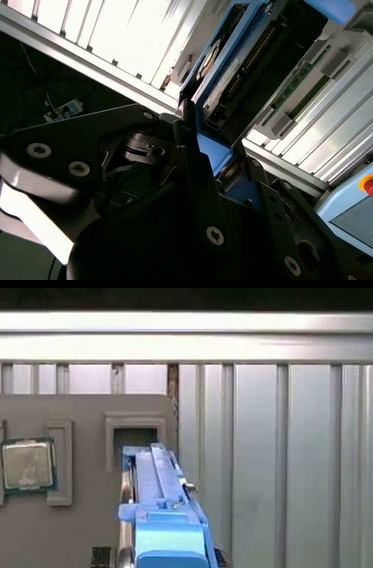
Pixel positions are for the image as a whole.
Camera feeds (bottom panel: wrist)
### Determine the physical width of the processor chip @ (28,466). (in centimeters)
~3.5 cm

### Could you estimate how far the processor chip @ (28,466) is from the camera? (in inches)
~13.5 in

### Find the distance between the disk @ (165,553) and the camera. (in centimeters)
~12.2 cm

